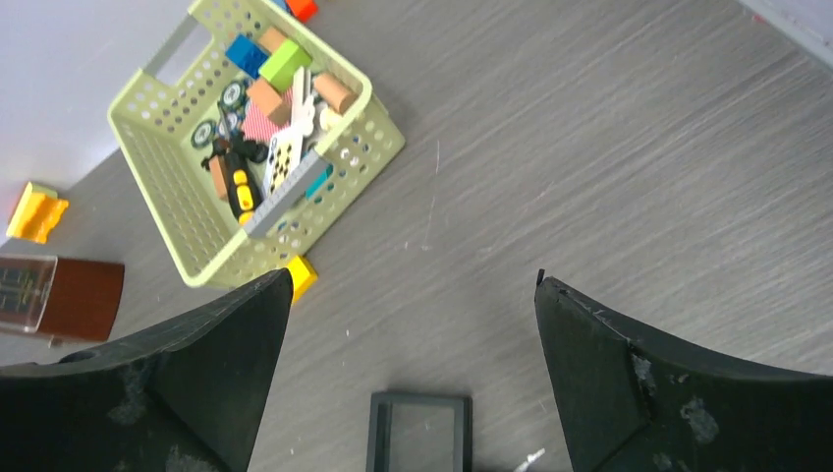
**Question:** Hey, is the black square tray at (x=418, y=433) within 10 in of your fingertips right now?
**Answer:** Yep.

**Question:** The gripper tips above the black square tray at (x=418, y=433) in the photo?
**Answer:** Yep.

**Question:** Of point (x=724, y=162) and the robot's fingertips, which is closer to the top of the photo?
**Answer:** Point (x=724, y=162).

